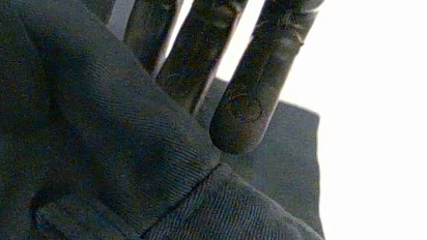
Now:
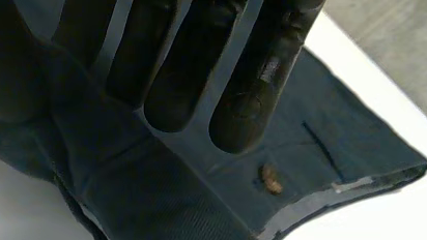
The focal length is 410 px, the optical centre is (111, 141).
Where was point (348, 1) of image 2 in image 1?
out of view
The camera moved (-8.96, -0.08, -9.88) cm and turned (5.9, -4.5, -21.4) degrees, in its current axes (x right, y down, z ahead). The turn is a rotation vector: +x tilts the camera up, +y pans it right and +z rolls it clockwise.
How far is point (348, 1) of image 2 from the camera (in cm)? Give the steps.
In image 1: out of view, so can't triangulate
Estimated depth ~ 69.7 cm
